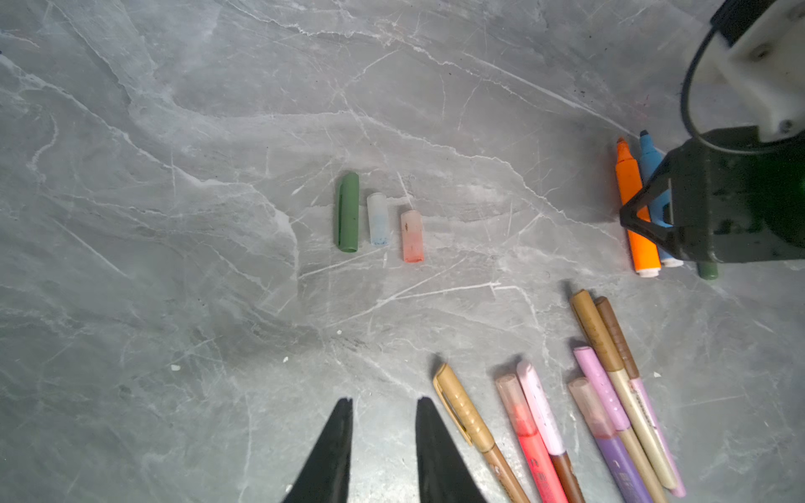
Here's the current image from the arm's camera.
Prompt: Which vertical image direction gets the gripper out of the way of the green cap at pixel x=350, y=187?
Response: down

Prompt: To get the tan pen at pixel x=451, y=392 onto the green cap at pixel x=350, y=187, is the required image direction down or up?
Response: up

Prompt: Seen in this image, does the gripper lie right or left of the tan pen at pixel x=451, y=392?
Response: left

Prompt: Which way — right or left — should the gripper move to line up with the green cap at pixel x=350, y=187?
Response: left

